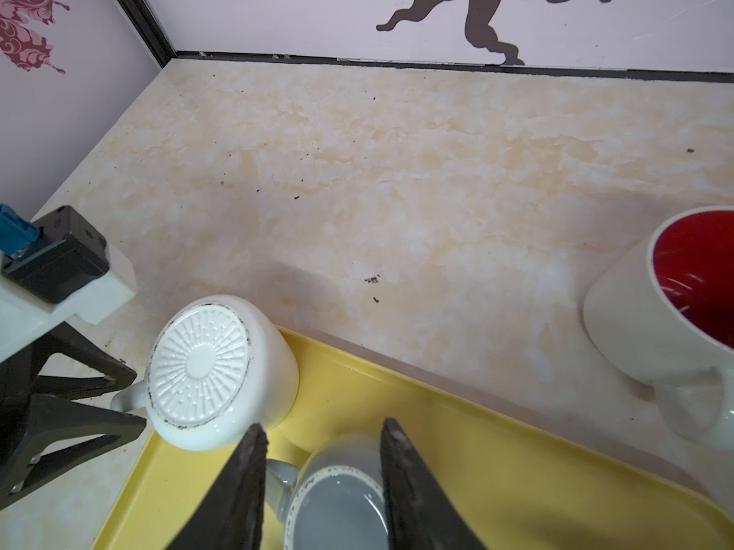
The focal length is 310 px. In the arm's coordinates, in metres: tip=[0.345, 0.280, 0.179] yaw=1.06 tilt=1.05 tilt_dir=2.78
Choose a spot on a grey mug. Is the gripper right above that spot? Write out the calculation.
Grey mug: at (336, 504)
Going straight down, the gripper lands at: (358, 453)
Error right in the picture ≈ -0.010 m
Error up in the picture ≈ -0.018 m
Picture right, in the arm's axes = (cos(yaw), sin(yaw)) = (cos(1.06), sin(1.06)) = (0.489, 0.872)
Picture up, in the arm's axes = (-sin(yaw), cos(yaw)) = (-0.872, 0.489)
Move = error right · picture right + error up · picture up = -0.010 · (0.489, 0.872) + (-0.018) · (-0.872, 0.489) = (0.011, -0.018) m
New position = tip + move = (0.345, 0.280) + (0.011, -0.018) = (0.356, 0.262) m
Length of the move = √(0.011² + (-0.018)²) = 0.021 m
Lined up (within 0.02 m)? 0.021 ≥ 0.02, so no
